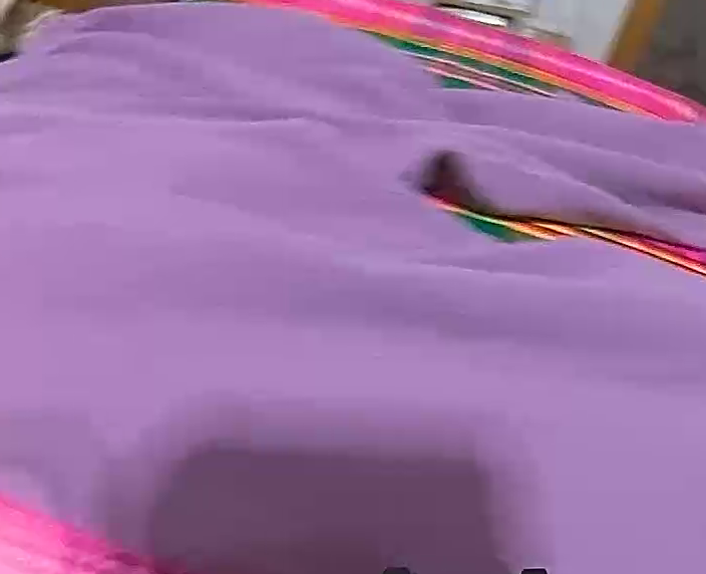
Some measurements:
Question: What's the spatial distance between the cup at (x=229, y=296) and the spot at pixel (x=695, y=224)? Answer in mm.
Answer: Not in frame

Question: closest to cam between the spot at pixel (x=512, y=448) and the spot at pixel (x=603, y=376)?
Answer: The spot at pixel (x=512, y=448)

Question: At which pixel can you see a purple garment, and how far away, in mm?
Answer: (x=296, y=297), 183 millimetres

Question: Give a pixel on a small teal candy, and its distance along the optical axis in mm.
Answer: Not in this picture

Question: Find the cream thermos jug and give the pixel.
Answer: No cream thermos jug visible

